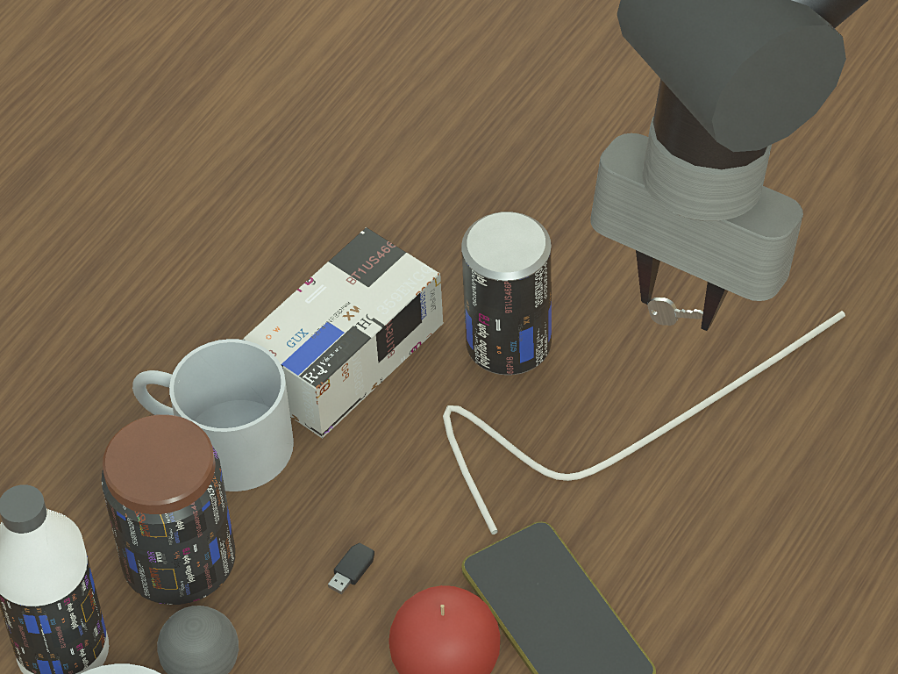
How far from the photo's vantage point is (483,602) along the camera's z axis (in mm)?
1810

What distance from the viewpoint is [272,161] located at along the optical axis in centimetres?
214.1

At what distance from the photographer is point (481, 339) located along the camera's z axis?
77.48 inches

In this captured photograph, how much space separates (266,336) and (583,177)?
1.068ft

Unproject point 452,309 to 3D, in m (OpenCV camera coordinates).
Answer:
(0.002, -0.022, 2.039)

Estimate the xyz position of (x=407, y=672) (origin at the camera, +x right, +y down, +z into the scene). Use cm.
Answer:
(-2.9, 23.0, 178.9)

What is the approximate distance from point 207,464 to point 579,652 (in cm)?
29.3

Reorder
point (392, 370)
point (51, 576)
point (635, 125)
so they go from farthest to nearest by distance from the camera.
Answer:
point (635, 125), point (392, 370), point (51, 576)

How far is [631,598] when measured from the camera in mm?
1870

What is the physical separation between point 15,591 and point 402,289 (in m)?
0.40

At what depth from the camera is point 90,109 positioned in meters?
2.18

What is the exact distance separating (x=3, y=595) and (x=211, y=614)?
5.79 inches

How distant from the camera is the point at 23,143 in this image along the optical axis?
7.096 ft

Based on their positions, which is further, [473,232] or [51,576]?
[473,232]

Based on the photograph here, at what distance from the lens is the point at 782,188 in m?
2.10

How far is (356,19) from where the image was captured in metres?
2.24

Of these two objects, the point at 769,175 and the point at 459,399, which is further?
the point at 769,175
